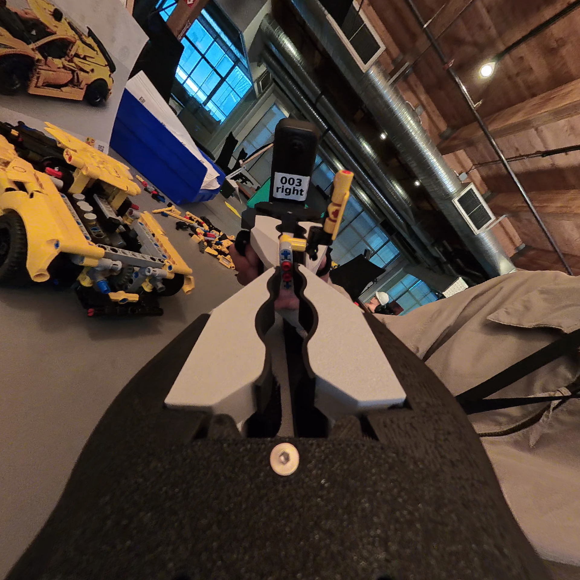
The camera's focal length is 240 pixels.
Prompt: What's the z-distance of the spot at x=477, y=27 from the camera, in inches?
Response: 94.6 inches

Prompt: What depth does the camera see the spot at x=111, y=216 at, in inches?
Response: 8.1 inches

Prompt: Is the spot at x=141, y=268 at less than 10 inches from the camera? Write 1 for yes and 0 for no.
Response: 1

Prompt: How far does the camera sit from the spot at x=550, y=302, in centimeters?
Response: 31.9 centimeters

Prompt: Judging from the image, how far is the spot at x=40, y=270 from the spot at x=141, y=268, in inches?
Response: 2.9 inches

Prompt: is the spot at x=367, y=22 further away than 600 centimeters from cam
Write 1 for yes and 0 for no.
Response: 0

